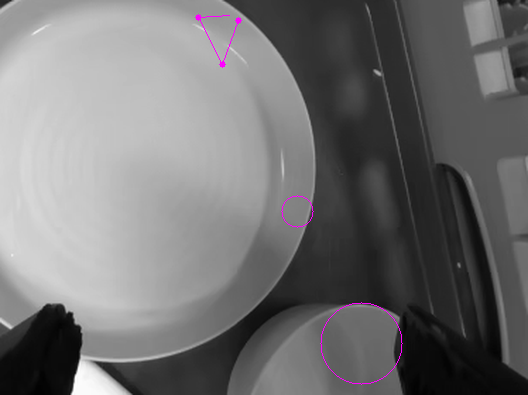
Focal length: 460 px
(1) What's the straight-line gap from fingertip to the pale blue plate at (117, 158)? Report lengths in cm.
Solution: 15.2cm
